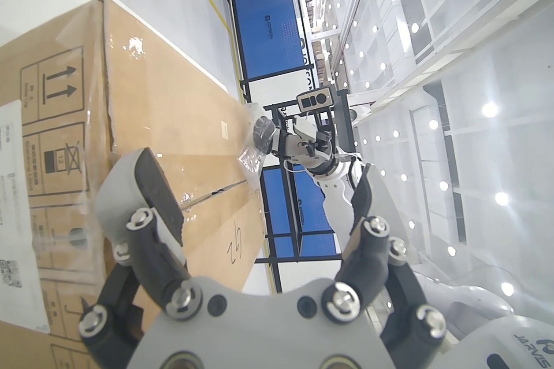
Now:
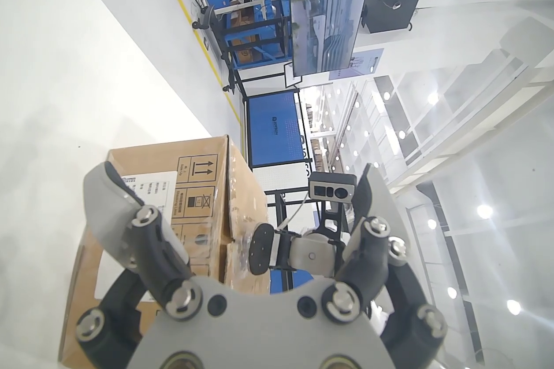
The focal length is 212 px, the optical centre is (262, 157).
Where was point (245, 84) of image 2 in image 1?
out of view
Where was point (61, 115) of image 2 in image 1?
out of view
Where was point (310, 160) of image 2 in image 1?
[311, 66]
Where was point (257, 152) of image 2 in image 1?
[251, 63]
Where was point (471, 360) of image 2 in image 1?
[454, 241]
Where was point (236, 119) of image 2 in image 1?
[222, 23]
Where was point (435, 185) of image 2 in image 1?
[443, 84]
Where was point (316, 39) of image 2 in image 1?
out of view
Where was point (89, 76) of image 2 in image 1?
out of view
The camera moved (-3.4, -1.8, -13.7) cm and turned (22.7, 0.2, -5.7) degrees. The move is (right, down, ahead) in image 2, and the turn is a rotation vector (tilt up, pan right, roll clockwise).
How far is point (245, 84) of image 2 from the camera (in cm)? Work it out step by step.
Match in image 1: out of view, so can't triangulate
Depth ~ 382.6 cm
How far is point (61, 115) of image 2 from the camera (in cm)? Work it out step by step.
Match in image 1: out of view, so can't triangulate
Depth ~ 21.5 cm
